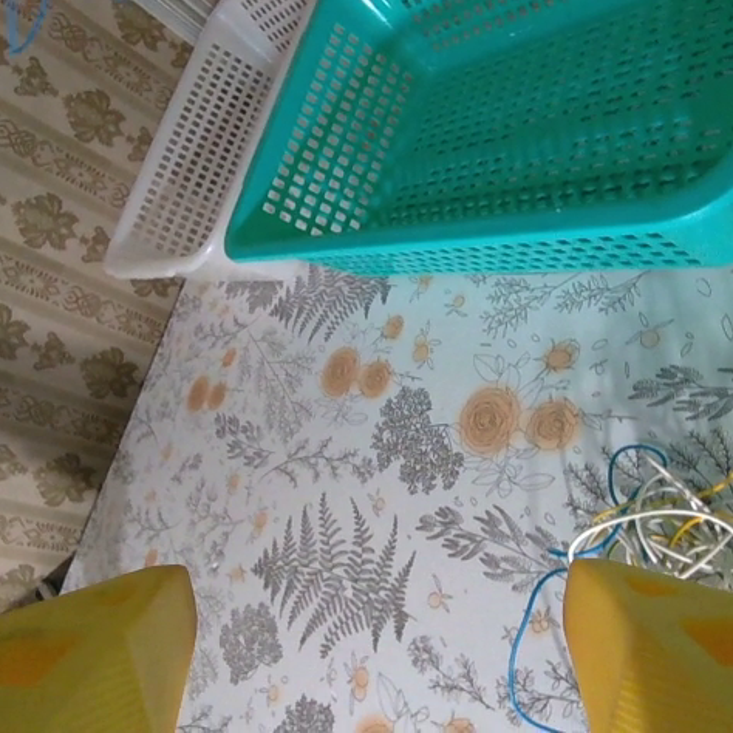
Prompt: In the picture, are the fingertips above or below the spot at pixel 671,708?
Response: above

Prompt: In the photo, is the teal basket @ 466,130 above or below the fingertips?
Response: above

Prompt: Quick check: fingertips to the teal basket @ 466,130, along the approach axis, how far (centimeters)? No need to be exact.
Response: 41

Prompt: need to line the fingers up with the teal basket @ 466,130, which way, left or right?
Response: right

